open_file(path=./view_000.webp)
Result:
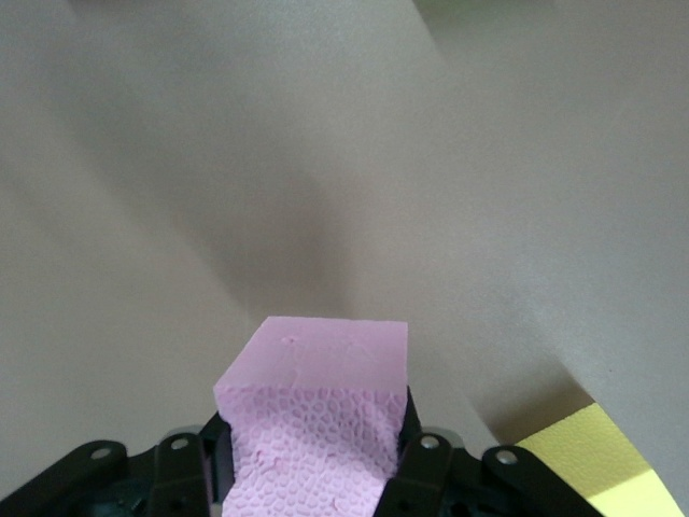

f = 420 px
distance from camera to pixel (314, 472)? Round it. approx. 5 in
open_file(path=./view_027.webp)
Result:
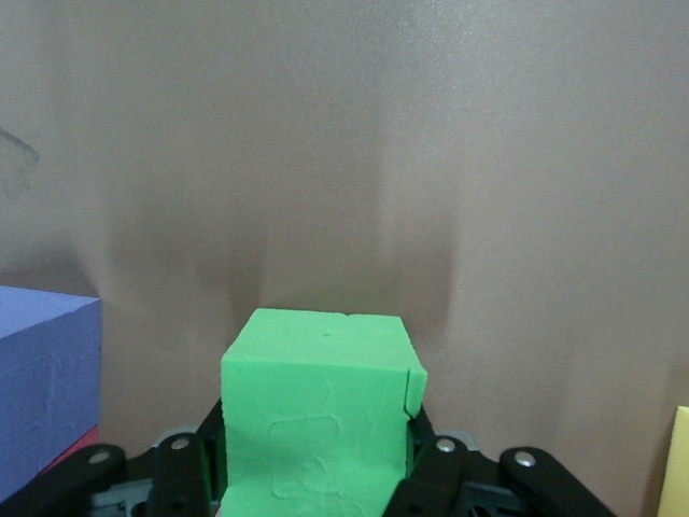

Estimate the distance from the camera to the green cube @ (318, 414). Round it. approx. 5 in
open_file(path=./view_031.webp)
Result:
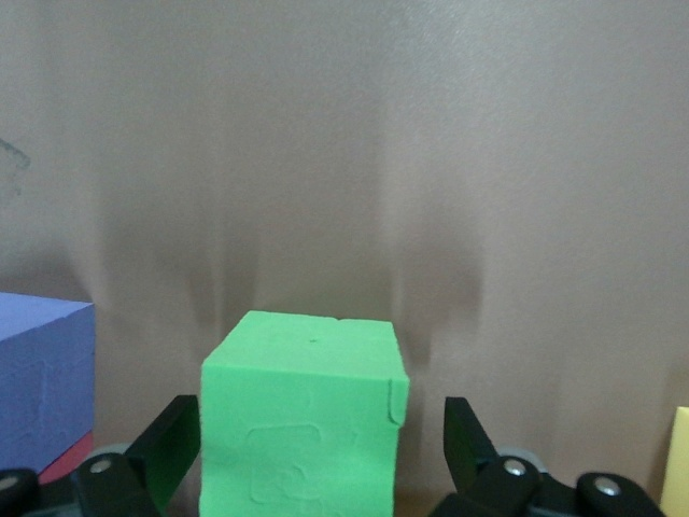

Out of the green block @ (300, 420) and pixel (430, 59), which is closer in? the green block @ (300, 420)
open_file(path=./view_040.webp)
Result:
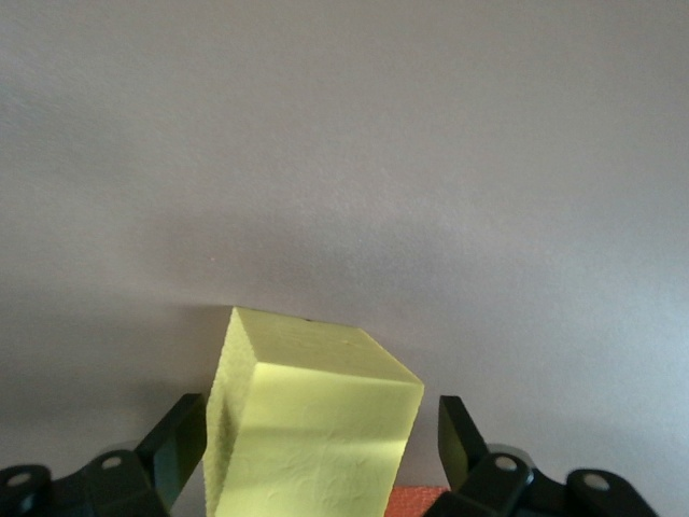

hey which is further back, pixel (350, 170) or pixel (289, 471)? pixel (350, 170)
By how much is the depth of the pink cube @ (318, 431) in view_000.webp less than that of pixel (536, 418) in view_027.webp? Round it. 2 in
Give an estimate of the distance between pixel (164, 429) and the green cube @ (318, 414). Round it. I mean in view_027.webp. approx. 4 in
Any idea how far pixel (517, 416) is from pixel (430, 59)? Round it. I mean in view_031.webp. approx. 6 in
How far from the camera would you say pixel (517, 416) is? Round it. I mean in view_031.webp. approx. 7 in
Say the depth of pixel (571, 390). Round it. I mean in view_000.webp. approx. 10 in
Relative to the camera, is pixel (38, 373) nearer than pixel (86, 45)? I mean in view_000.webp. no
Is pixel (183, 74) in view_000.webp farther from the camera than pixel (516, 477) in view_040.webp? yes
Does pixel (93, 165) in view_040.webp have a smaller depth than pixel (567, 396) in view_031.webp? yes
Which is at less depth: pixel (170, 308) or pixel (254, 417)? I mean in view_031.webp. pixel (254, 417)
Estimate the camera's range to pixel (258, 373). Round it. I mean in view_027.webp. approx. 5 in
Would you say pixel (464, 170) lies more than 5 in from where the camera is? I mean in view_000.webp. yes
